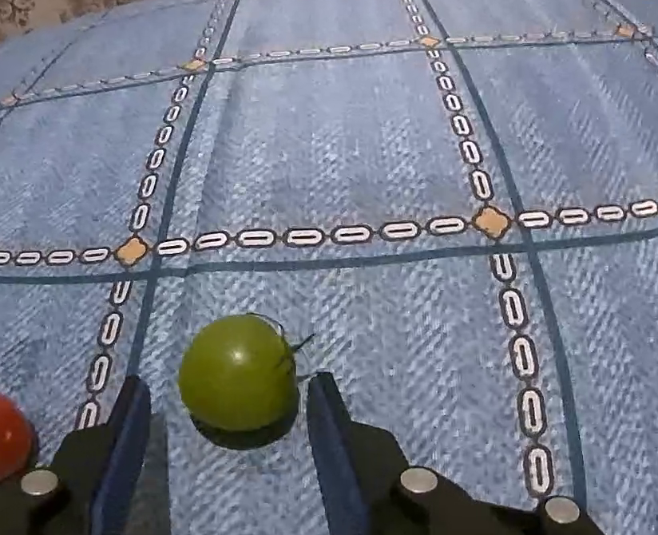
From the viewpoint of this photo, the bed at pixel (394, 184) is 0.173 metres away.
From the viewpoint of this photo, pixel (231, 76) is 0.232 metres away.
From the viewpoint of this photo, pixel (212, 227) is 0.169 metres away.
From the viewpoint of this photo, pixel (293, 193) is 0.175 metres away.
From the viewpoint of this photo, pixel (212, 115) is 0.211 metres away.
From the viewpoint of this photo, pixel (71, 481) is 0.071 metres away.
